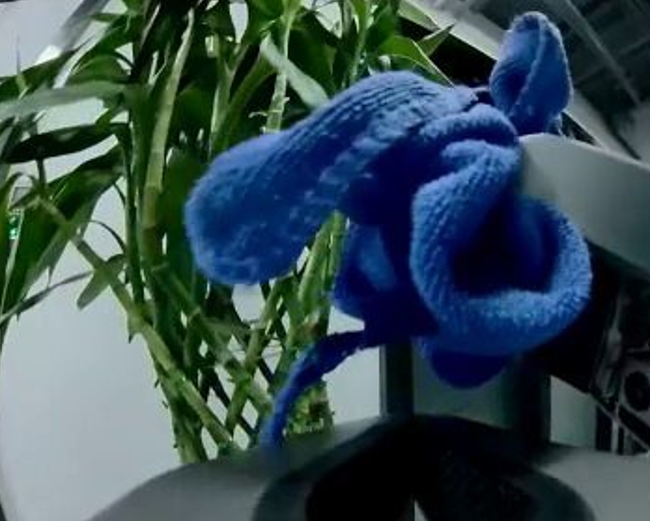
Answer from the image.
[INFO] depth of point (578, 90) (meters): 1.659
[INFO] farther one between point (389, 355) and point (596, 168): point (389, 355)
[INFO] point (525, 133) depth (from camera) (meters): 0.081
